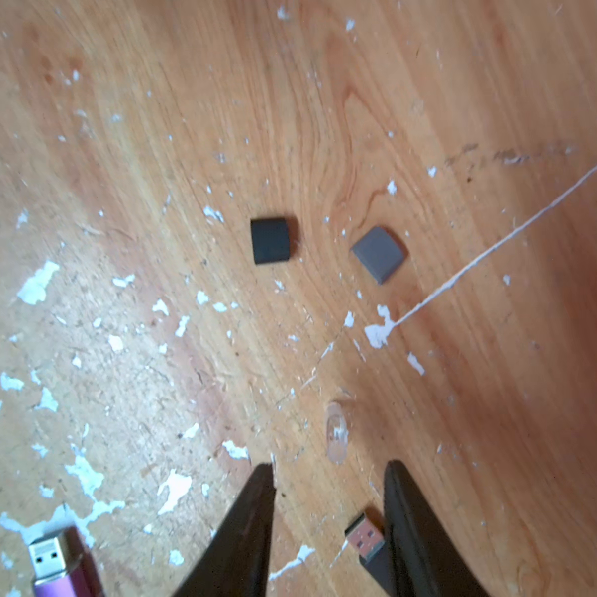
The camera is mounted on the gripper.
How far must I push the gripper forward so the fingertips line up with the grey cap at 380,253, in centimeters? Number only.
7

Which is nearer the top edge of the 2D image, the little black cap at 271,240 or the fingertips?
The little black cap at 271,240

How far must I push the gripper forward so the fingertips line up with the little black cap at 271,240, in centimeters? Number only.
7

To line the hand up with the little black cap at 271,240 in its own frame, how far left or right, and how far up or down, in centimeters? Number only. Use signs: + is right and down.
[-2, -5]

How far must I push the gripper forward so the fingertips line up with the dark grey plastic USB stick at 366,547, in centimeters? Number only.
2

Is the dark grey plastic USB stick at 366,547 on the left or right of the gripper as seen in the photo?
right

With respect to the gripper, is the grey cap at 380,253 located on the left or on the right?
right

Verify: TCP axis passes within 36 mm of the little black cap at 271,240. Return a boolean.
False

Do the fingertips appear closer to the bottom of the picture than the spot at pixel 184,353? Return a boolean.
True

